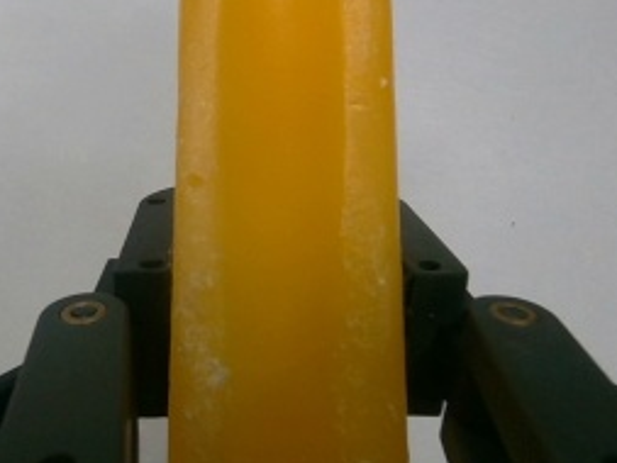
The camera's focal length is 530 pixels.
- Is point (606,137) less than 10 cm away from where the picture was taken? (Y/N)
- N
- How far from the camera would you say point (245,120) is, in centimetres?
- 7.5 cm
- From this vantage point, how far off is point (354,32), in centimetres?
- 8.0 cm
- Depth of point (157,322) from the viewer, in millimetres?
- 80 mm
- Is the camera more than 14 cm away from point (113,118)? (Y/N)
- Y
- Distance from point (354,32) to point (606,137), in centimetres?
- 19.0 cm
